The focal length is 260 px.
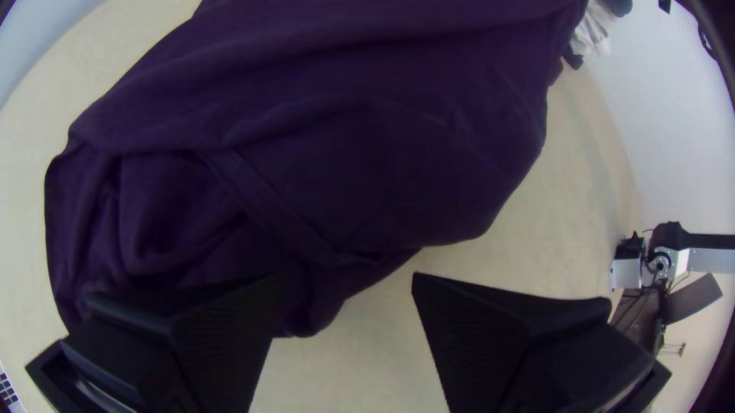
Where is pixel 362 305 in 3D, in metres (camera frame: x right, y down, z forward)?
(0.009, 0.061, 0.164)

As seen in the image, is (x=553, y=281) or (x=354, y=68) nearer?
(x=354, y=68)

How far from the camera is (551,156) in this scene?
22.8 cm

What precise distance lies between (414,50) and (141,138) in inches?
6.93

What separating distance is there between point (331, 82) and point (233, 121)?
2.19 inches

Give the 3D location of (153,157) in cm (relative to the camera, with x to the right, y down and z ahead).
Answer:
(-11.5, -3.2, 12.2)

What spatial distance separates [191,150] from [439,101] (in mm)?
138

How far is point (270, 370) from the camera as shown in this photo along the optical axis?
0.479 feet

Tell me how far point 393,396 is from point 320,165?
0.564 feet

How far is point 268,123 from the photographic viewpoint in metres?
0.12

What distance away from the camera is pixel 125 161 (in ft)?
0.40

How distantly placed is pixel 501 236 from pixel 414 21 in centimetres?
17.9

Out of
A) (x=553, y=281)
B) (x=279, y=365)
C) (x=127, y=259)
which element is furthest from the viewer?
(x=553, y=281)

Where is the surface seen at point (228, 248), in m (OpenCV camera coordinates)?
(-0.059, 0.018, 0.120)

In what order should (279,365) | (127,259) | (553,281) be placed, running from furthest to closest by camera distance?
(553,281) → (279,365) → (127,259)

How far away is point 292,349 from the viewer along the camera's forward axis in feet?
0.50

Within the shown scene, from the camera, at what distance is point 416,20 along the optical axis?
130 mm

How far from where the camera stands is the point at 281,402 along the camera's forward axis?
0.14 metres

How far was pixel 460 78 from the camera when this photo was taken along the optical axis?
13.3cm

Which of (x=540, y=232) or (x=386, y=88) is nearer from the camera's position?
(x=386, y=88)

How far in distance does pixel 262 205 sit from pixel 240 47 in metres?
0.10

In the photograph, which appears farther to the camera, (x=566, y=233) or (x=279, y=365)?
(x=566, y=233)

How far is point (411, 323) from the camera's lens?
170 millimetres
